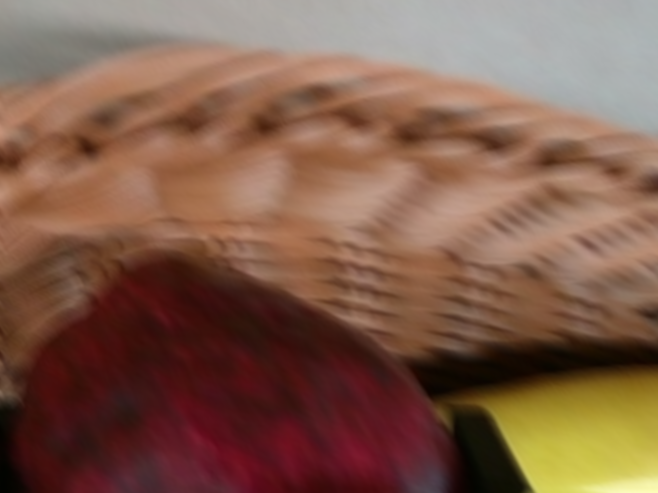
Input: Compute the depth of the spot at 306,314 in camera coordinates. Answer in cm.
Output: 14.0 centimeters
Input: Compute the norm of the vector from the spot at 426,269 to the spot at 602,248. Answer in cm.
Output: 4.1 centimeters
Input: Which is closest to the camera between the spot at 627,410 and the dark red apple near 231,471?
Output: The dark red apple near 231,471
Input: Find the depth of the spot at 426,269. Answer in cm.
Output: 20.3 centimeters
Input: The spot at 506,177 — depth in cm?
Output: 15.6 centimeters
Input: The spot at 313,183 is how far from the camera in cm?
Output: 16.2 centimeters
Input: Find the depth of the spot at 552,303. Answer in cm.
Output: 21.8 centimeters
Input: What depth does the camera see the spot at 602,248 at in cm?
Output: 18.9 centimeters
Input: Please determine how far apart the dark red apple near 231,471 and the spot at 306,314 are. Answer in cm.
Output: 3.2 centimeters
